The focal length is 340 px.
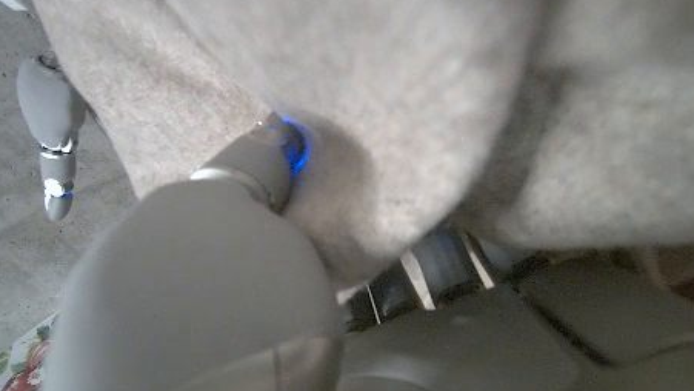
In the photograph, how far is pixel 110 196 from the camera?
78.1cm

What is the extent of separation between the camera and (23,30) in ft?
1.91

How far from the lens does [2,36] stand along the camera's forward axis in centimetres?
57.6

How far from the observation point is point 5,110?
62.4 centimetres

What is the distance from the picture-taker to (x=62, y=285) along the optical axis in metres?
0.83

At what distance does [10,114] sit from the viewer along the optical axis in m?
0.63
